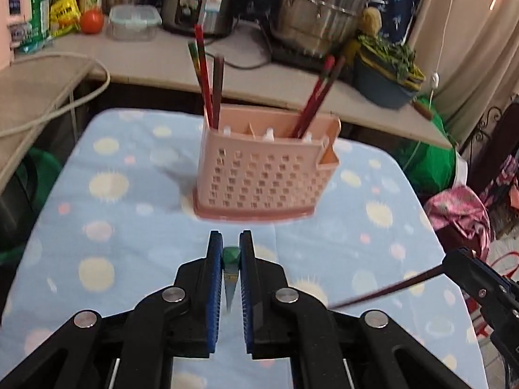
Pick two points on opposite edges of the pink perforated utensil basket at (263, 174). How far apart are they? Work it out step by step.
Real size ~ 16.0 cm
Edges: (262, 221), (274, 108)
Apparent size = sqrt((274 - 262)**2 + (221 - 108)**2) = 114 px
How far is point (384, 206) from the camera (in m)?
0.48
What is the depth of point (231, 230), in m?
0.39
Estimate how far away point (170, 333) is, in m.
0.07
